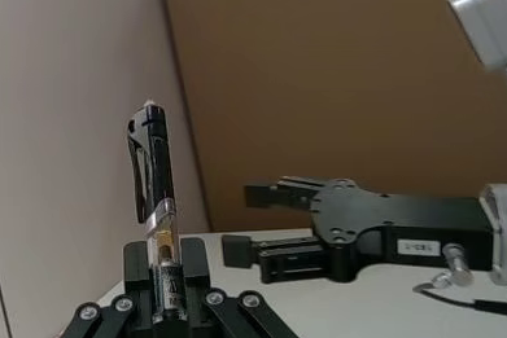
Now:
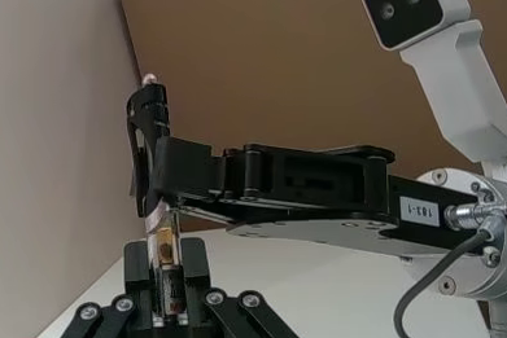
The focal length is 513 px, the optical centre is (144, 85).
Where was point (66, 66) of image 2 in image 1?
[108, 61]
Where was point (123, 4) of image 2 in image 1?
[167, 1]
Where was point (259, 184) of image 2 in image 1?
moved
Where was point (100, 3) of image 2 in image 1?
out of view
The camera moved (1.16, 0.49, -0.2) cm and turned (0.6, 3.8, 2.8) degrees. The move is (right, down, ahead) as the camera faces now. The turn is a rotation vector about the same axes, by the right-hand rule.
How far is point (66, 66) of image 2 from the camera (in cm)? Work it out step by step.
Same point in image 1: (108, 61)
Lens distortion: small
Without the rotation = (108, 61) rotated by (-0.6, -3.8, -2.8) degrees = (73, 69)
Parallax in x = 73 - 66 = 7 px, too small to triangulate
Estimated depth ≈ 85.9 cm
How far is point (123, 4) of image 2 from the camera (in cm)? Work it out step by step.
Same point in image 1: (167, 1)
Lens distortion: small
Without the rotation = (167, 1) rotated by (-0.6, -3.8, -2.8) degrees = (129, 6)
Parallax in x = 129 - 123 = 6 px, too small to triangulate
Estimated depth ≈ 106.9 cm
